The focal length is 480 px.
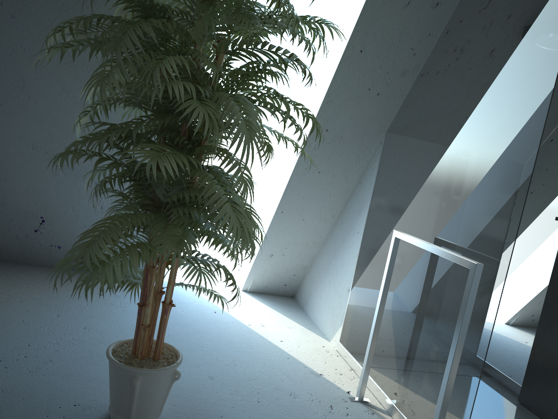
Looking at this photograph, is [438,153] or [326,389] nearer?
[438,153]

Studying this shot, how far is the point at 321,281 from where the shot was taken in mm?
3437

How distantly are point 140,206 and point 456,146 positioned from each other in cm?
138

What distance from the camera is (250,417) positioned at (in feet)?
6.67

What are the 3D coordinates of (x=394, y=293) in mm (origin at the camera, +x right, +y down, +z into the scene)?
(586, 428, 2456)

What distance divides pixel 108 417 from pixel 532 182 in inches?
107

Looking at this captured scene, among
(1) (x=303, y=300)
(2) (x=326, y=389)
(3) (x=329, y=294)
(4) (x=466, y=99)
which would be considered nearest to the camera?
(4) (x=466, y=99)

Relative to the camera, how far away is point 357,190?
310cm

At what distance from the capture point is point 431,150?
234 centimetres

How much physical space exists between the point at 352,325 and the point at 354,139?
3.60 feet

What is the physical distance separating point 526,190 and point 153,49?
4.57 ft

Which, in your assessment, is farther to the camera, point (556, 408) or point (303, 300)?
point (303, 300)

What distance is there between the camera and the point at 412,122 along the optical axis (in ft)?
8.42

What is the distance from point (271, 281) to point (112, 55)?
2.63m

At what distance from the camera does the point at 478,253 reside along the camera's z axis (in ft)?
6.23

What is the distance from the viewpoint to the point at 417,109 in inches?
100.0

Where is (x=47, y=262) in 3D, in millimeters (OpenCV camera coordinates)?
(-1656, 379, 3451)

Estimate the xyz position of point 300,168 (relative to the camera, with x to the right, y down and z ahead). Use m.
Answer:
(0.13, -0.25, 3.01)

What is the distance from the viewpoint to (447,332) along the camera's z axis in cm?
200

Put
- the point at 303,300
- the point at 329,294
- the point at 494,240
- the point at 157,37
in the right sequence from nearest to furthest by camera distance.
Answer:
the point at 157,37 → the point at 494,240 → the point at 329,294 → the point at 303,300

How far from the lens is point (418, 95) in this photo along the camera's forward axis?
101 inches

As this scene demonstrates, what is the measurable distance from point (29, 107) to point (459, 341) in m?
2.38

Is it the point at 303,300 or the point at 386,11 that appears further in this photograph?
the point at 303,300
